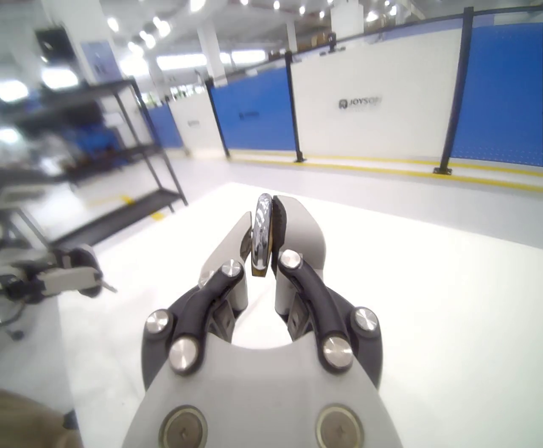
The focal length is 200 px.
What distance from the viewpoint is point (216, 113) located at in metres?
3.056

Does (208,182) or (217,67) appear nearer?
(208,182)

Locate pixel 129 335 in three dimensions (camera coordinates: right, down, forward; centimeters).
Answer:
(-22.4, 19.4, 31.5)

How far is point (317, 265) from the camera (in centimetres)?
9.9

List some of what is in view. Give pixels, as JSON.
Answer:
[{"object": "lock", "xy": [259, 243]}, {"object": "key", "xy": [108, 287]}]

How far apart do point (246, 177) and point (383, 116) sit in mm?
1558

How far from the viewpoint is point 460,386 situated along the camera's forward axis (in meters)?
0.186

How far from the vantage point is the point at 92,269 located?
0.214m

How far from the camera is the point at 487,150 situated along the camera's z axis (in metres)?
1.416

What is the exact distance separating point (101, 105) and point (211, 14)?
2956mm

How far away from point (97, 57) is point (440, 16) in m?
4.209

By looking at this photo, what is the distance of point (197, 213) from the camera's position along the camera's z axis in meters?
0.641

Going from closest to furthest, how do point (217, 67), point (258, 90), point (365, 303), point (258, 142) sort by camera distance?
point (365, 303) → point (258, 90) → point (258, 142) → point (217, 67)

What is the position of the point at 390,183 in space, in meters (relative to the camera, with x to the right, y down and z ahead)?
(1.024, -0.263, 1.672)

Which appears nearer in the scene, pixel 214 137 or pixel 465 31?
pixel 465 31

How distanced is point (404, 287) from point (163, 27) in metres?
5.697

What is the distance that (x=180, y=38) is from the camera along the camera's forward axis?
401.6 cm

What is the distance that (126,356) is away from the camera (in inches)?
11.26
